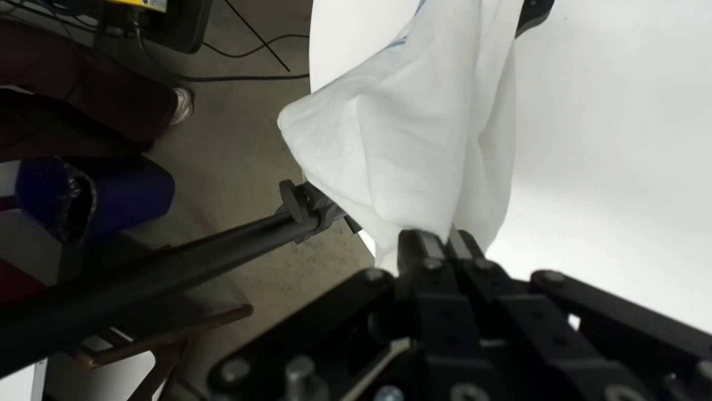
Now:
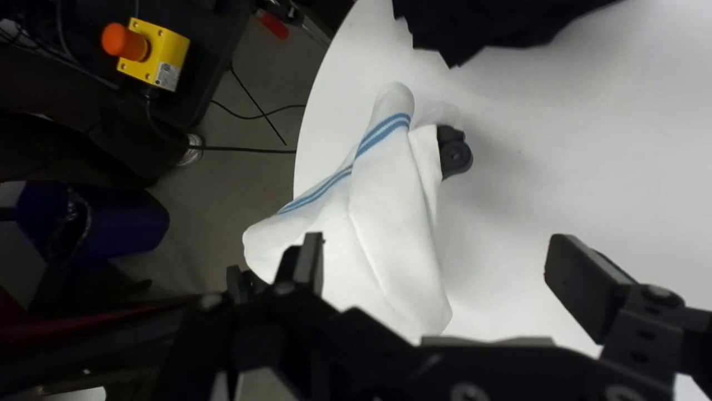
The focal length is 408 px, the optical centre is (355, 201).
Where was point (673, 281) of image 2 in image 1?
out of view
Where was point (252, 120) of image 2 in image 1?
[239, 62]
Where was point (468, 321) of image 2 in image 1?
[523, 216]
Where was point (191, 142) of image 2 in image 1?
[180, 98]
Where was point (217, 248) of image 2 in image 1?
[229, 203]
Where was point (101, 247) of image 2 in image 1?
[113, 219]
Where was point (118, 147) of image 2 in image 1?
[105, 112]
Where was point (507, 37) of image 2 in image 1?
out of view
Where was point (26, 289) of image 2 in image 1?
[48, 272]
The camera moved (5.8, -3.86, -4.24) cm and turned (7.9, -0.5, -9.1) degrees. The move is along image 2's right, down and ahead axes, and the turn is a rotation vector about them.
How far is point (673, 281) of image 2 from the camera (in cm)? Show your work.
Match in image 1: out of view, so can't triangulate
Depth by eye: about 48.3 cm
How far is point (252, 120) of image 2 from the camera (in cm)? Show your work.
Match in image 1: (239, 62)
Lens distortion: small
With the camera's turn undone = (239, 62) rotated by (-7.9, 0.5, 9.1) degrees = (265, 107)
Disparity in x = 265 - 252 = 13 px
Pixels from centre = 265 - 355 = -90 px
Depth = (focal length * move right - pixels from centre * move ahead) / disparity = (408 * 5.8 - (-90) * (-4.24)) / 13 = (2366.4 - 381.6) / 13 = 1984.8 / 13 = 152.7 cm
